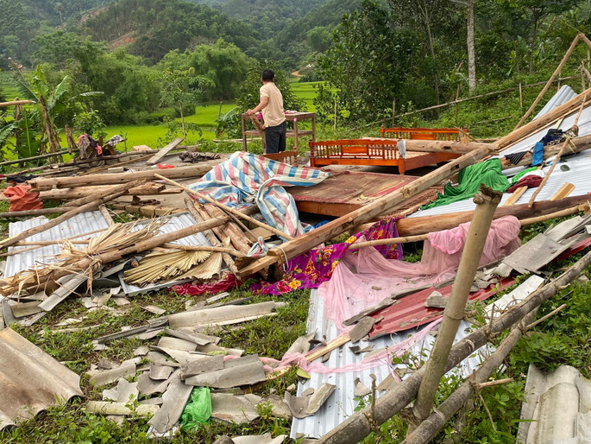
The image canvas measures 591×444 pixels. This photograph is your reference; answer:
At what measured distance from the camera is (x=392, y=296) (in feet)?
13.5

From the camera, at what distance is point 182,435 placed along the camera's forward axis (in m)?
3.03

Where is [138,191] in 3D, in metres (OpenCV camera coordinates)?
(-2.08, -0.42, 6.88)

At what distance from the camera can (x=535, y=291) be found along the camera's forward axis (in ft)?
9.35

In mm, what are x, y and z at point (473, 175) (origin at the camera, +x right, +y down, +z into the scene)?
(2024, -525, 5595)

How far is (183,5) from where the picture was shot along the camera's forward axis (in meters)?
53.3

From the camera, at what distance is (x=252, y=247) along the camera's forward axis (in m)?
5.33

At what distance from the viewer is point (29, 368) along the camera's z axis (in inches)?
144

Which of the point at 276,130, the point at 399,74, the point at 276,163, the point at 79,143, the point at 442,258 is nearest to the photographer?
the point at 442,258

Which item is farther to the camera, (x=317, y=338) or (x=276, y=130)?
(x=276, y=130)

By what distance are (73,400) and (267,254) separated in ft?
6.72

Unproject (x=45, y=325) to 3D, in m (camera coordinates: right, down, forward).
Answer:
(-2.17, 0.89, 4.62)

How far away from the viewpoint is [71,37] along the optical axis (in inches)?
1462

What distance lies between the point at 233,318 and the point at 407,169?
14.3ft

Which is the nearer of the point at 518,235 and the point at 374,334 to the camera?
the point at 374,334

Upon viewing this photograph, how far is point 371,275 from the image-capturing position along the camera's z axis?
4.78 metres

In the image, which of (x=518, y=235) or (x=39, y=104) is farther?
(x=39, y=104)

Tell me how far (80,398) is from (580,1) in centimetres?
2104

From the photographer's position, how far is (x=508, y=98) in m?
13.5

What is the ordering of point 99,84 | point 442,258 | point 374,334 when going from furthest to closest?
point 99,84 → point 442,258 → point 374,334

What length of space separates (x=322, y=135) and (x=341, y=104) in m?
1.95

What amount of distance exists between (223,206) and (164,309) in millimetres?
1633

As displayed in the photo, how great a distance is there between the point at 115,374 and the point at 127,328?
78 centimetres
